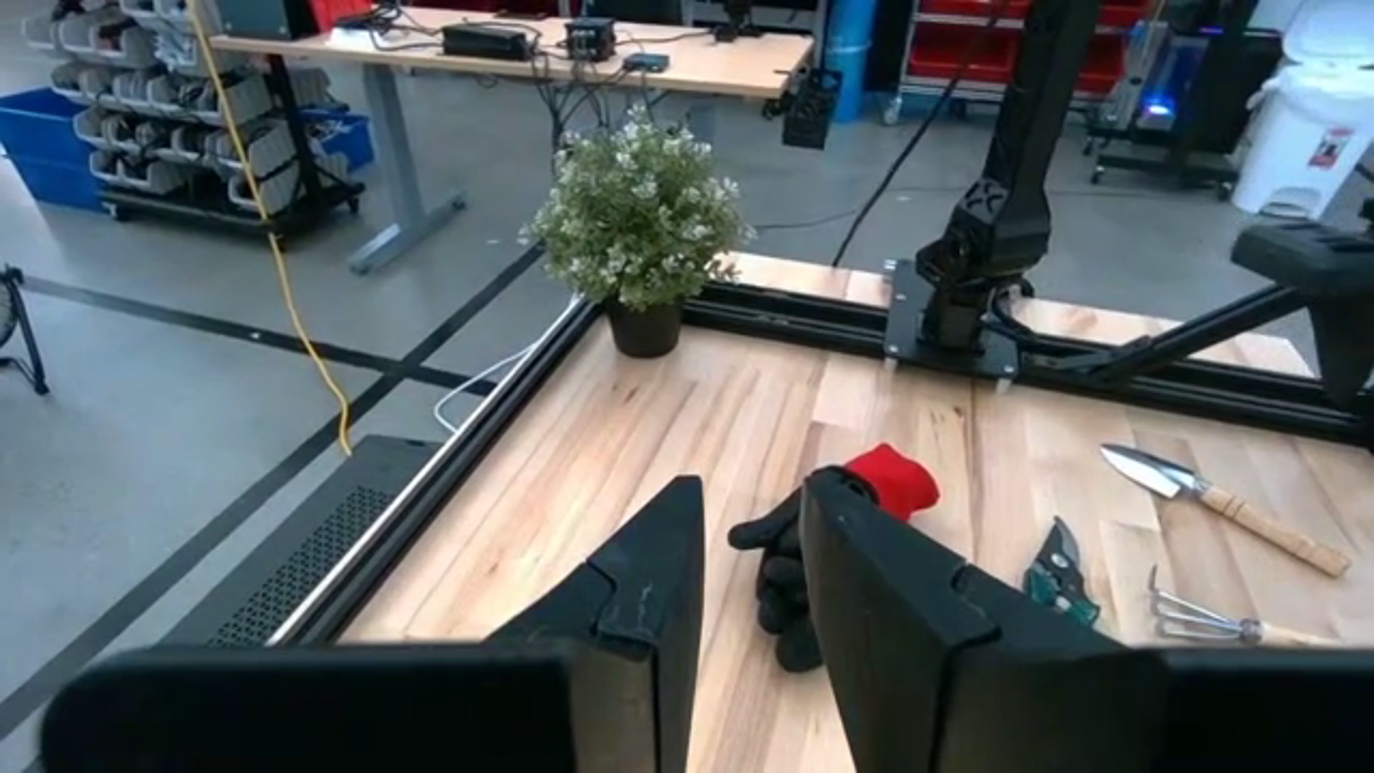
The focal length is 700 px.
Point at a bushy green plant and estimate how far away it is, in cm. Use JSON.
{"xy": [636, 224], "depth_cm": 57.7}
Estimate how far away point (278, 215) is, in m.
2.67
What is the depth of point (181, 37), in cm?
225.0
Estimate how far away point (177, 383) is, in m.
2.05
